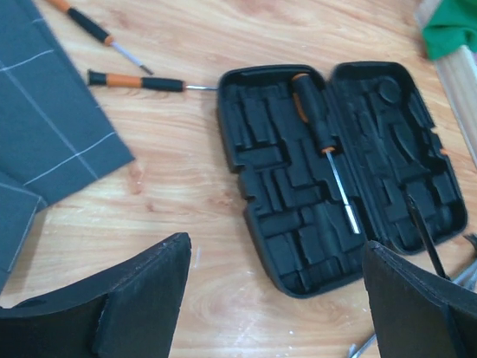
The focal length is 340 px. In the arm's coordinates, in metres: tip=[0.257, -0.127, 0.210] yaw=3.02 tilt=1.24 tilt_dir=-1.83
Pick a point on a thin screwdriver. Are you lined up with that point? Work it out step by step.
Thin screwdriver: at (81, 19)
Spot straight below the gripper: (195, 285)
Gap right in the image ≈ -0.143 m
Gap up in the image ≈ 0.248 m
Image right, in the arm's axes = (cos(yaw), sin(yaw)) = (cos(3.02), sin(3.02)) = (-0.993, 0.121)
Image up, in the arm's axes = (-sin(yaw), cos(yaw)) = (-0.121, -0.993)
Move = gap right * image right + gap up * image up = -0.143 * (-0.993, 0.121) + 0.248 * (-0.121, -0.993) = (0.112, -0.264) m
Target = tip + move = (0.257, -0.127) + (0.112, -0.264) = (0.369, -0.391) m
Distance to move = sqrt(0.112^2 + (-0.264)^2) = 0.287 m
Lined up (within 0.02 m)? 0.287 >= 0.02, so no
